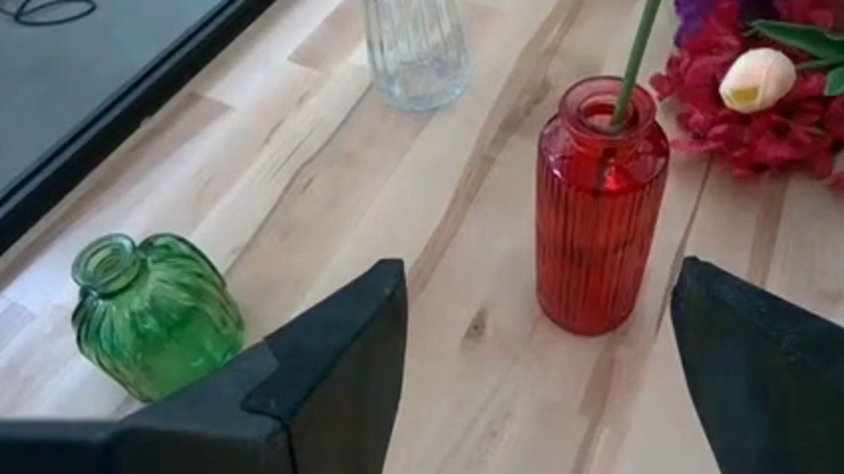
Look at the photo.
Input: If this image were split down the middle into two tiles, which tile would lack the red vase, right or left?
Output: Left
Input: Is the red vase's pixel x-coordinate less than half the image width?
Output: No
